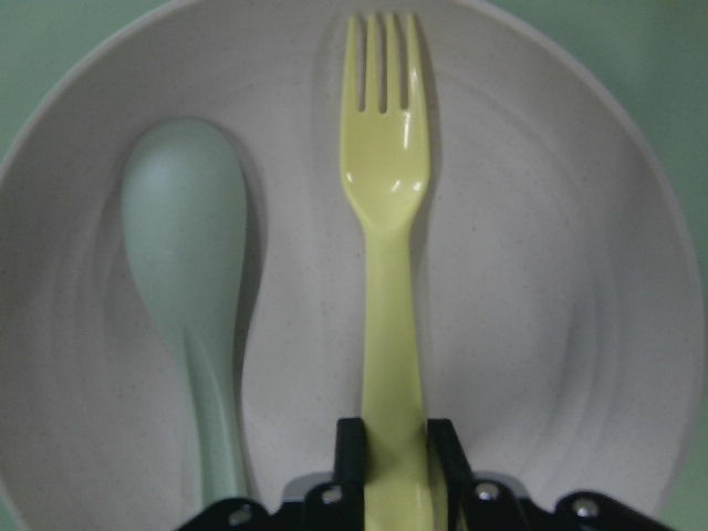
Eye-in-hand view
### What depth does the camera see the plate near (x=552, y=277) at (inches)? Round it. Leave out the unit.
6

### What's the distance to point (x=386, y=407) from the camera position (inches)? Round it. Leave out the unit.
6

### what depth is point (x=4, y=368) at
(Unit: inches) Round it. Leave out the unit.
6

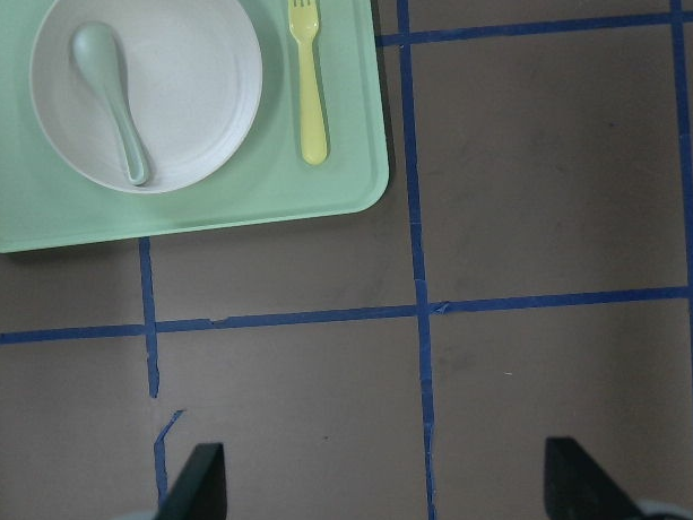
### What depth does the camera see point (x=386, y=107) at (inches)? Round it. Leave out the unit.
18

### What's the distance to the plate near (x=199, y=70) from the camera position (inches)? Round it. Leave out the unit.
18

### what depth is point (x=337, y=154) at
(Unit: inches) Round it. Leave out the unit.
18

